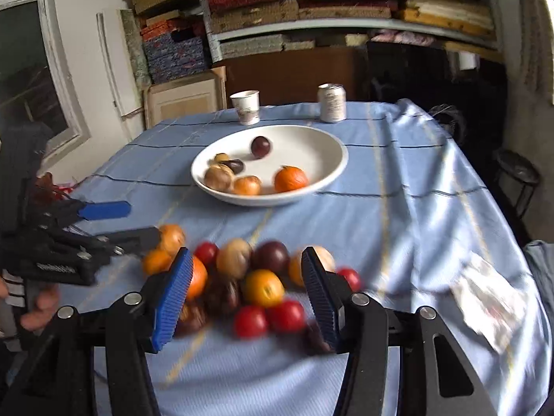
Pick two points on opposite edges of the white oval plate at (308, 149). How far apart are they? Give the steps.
Actual size ≈ 24.9 cm
Opposite edges: (192, 176), (348, 155)
Size in pixels = sqrt((348 - 192)^2 + (176 - 155)^2) = 157 px
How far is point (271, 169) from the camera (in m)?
0.421
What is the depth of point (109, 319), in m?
0.062
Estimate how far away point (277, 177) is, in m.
0.329
